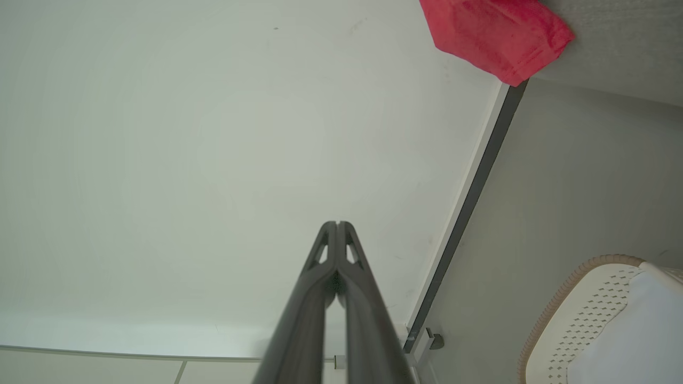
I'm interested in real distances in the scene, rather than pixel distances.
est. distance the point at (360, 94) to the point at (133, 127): 55 cm
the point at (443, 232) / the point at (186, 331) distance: 106 cm
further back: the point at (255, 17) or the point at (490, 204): the point at (490, 204)
